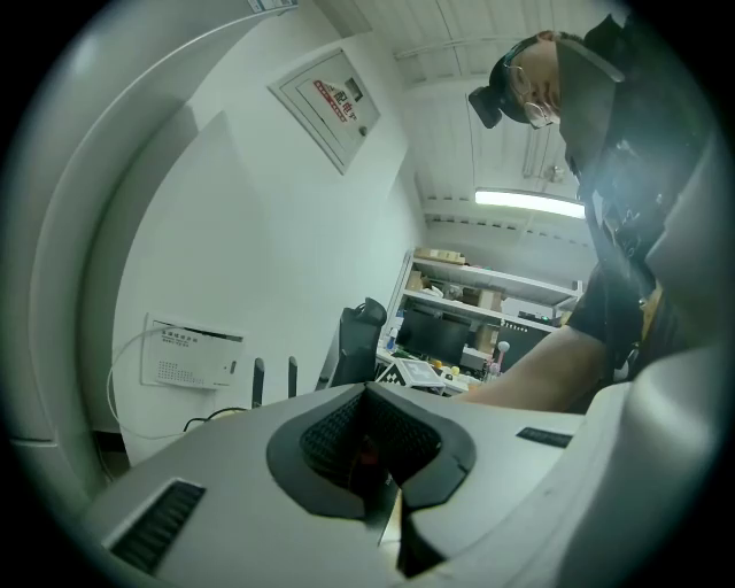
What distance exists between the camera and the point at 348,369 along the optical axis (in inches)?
39.63

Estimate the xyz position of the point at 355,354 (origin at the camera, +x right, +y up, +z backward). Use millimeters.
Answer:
(-70, -393, -1086)

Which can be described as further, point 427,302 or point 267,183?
point 427,302

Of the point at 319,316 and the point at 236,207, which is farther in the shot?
the point at 319,316

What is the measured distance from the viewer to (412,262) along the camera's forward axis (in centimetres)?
206.3

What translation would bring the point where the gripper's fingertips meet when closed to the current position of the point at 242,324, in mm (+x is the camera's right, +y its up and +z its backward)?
(-428, -51, -404)

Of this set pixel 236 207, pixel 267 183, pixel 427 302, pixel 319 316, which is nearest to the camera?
pixel 236 207

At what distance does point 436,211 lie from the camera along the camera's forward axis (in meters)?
2.250

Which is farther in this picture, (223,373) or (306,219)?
(306,219)

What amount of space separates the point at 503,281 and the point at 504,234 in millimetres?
1069

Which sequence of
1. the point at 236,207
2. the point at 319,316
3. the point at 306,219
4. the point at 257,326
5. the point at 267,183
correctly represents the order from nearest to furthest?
the point at 236,207
the point at 267,183
the point at 257,326
the point at 306,219
the point at 319,316

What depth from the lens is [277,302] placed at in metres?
0.616

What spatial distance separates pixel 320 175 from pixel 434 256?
160.9cm

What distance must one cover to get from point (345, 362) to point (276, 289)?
1.964 ft

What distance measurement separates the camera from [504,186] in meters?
1.546

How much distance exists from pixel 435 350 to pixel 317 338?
1.111m

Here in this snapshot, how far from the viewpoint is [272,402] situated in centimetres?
66.7

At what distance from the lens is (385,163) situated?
95.3cm

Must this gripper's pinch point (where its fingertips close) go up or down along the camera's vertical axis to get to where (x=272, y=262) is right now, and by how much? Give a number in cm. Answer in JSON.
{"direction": "up", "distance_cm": 16.4}

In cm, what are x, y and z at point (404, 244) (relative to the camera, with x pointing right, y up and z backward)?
(47.0, 60.9, -204.5)

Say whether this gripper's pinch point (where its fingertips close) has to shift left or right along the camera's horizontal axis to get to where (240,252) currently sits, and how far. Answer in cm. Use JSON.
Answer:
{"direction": "left", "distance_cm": 39.7}

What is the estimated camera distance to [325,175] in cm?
63.8

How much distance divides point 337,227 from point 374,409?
2.616 feet

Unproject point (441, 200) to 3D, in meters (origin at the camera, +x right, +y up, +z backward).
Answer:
(1.095, 1.362, -2.229)

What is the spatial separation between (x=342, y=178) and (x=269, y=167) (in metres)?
0.364

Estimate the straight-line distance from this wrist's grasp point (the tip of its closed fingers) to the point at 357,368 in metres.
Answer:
1.090

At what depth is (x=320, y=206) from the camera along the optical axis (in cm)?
67.0
